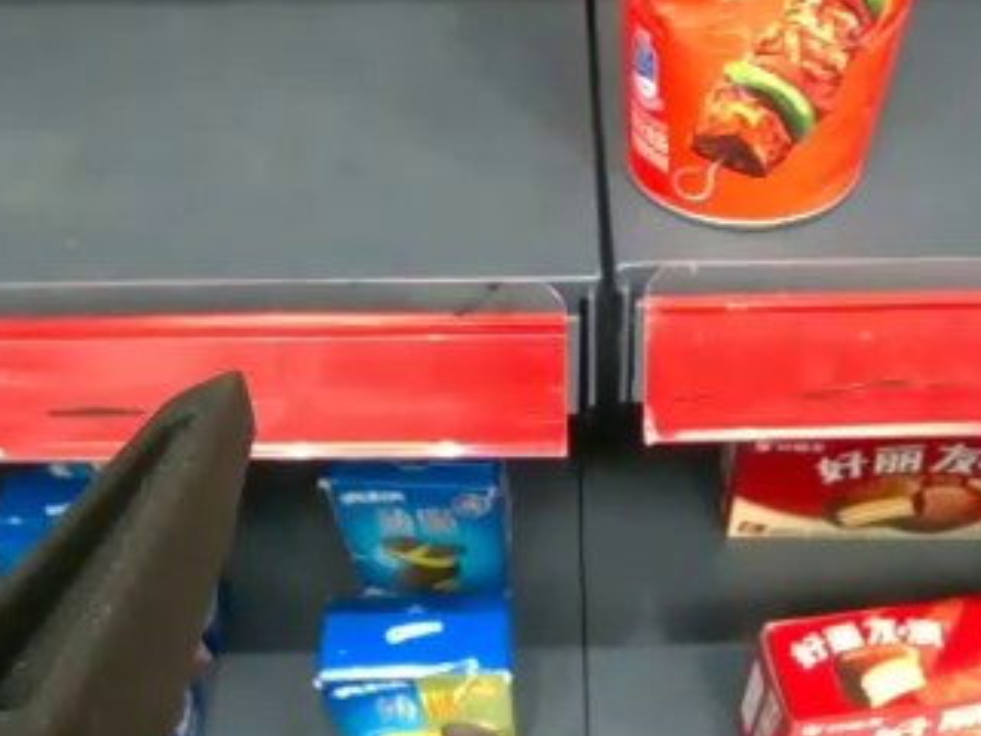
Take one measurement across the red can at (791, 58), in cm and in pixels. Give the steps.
Physical span ≈ 6.7 cm
Endpoints: (626, 58), (896, 58)
Span in pixels = 896 - 626 = 270 px
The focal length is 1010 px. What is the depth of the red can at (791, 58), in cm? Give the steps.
Distance from the camera = focal length * physical span / span in pixels = 1010 * 6.7 / 270 = 25.1 cm
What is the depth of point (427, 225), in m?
0.276
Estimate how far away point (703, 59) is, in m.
0.238
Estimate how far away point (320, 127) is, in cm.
30.5
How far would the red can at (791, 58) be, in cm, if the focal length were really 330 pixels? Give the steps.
Distance from the camera = focal length * physical span / span in pixels = 330 * 6.7 / 270 = 8.2 cm
